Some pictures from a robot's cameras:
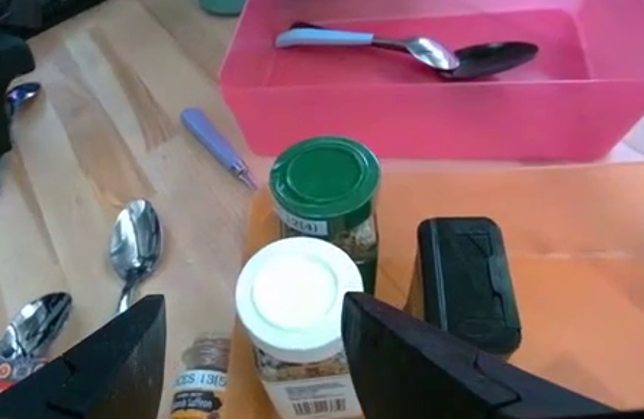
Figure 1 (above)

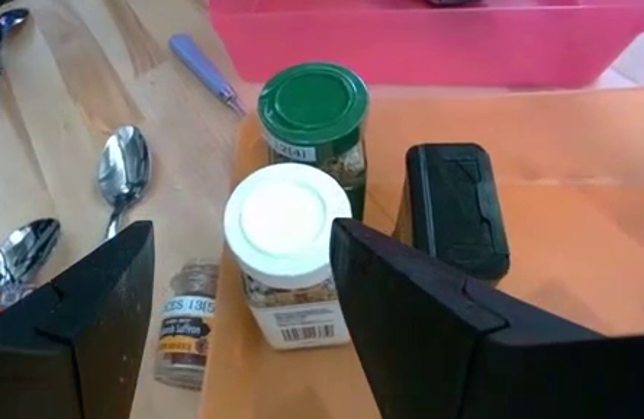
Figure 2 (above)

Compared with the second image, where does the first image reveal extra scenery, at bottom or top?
top
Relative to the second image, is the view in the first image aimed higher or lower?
higher
